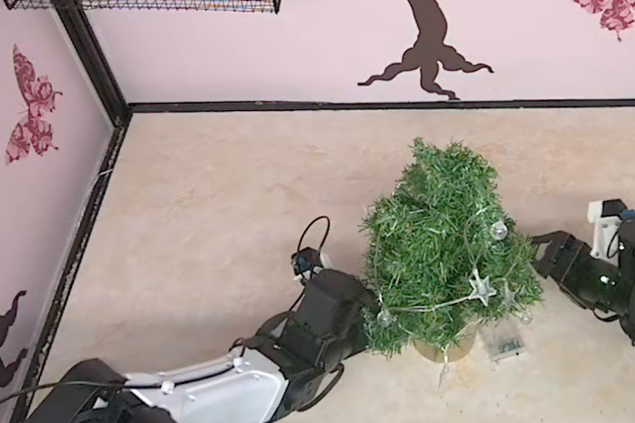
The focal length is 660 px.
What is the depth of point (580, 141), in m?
1.19
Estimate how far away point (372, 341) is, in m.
0.76
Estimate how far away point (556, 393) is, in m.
0.89
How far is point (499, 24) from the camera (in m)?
1.17
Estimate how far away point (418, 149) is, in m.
0.67
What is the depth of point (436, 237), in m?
0.71
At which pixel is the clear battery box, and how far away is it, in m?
(506, 342), 0.930 m
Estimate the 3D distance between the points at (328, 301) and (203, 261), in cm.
39.7
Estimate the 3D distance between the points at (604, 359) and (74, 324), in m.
0.76
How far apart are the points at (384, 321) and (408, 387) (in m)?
0.21
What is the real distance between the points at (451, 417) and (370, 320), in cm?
22.1
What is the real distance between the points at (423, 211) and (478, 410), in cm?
33.3
